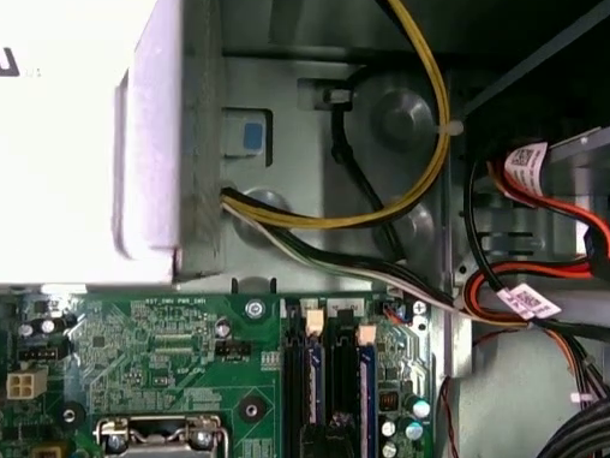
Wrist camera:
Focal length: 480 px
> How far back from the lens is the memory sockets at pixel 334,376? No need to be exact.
The camera is 195 mm from the memory sockets at pixel 334,376.
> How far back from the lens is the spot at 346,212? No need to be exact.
The camera is 223 mm from the spot at 346,212.
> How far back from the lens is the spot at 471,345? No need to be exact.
The camera is 225 mm from the spot at 471,345.
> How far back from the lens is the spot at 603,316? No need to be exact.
The camera is 127 mm from the spot at 603,316.
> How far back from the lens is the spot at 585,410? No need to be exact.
The camera is 168 mm from the spot at 585,410.
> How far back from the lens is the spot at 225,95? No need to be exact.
The camera is 218 mm from the spot at 225,95.
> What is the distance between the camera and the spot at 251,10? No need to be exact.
183 mm, roughly.
